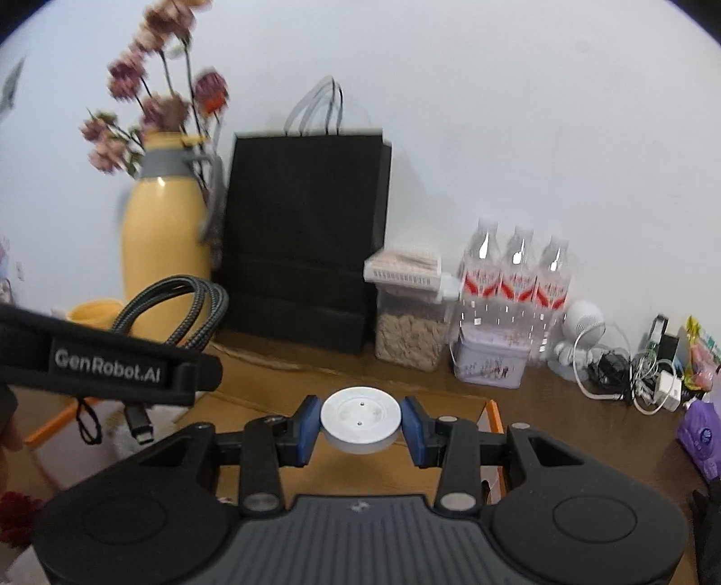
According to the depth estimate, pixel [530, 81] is 39.8 centimetres from the camera.
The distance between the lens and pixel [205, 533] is 4.4 centimetres.
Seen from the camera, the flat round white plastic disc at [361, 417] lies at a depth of 12.2 centimetres.
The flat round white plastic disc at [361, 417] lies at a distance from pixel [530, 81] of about 59.9 centimetres.
